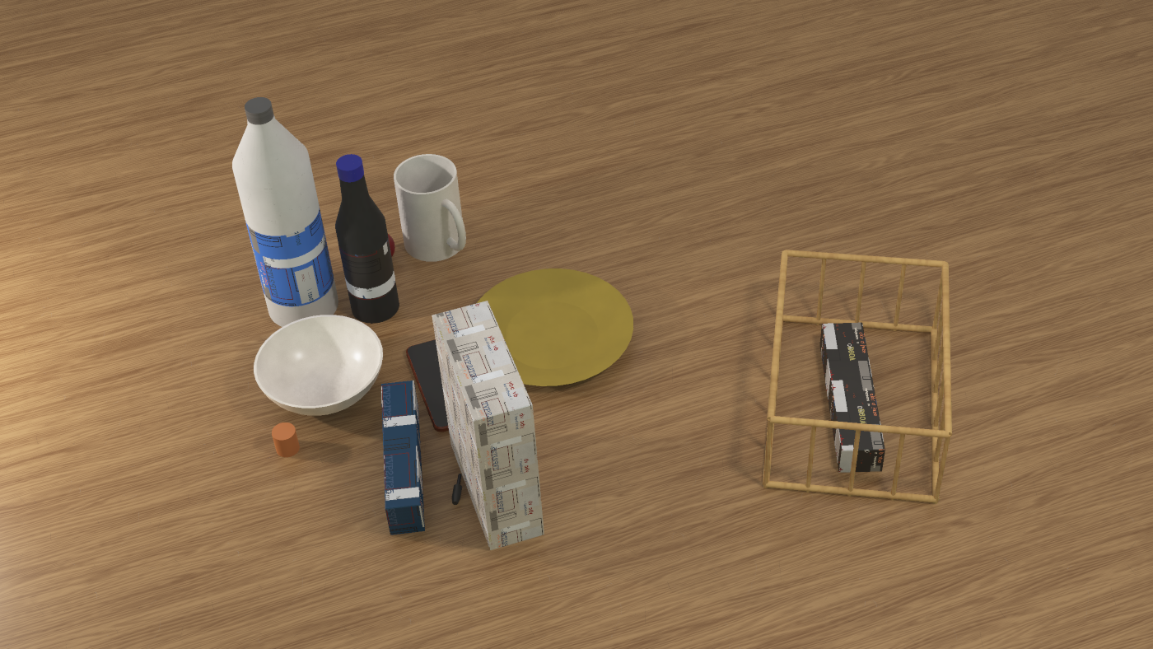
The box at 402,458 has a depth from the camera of 1.73m.
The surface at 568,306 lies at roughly 1.94m from the camera.
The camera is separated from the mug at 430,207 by 1.96m.
